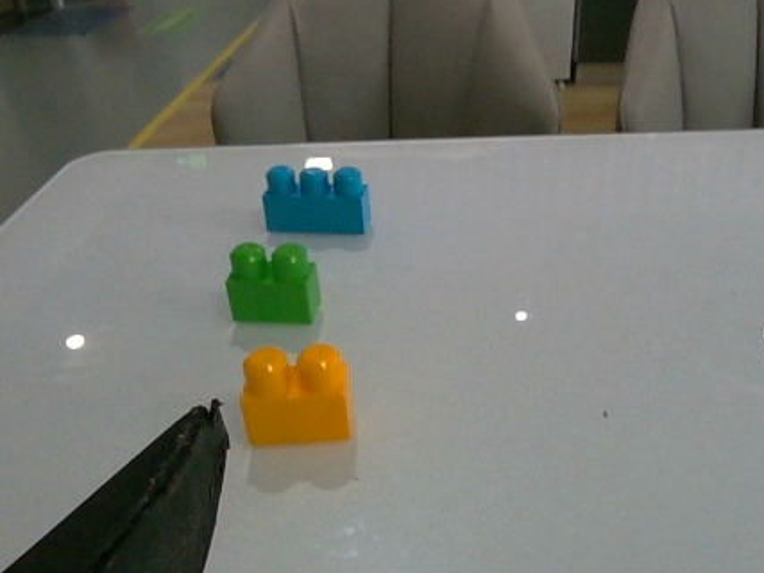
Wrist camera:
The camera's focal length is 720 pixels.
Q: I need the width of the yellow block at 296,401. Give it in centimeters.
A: Somewhere near 6.4 centimeters.
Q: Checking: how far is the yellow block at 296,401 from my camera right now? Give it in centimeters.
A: Estimated at 42.3 centimeters.
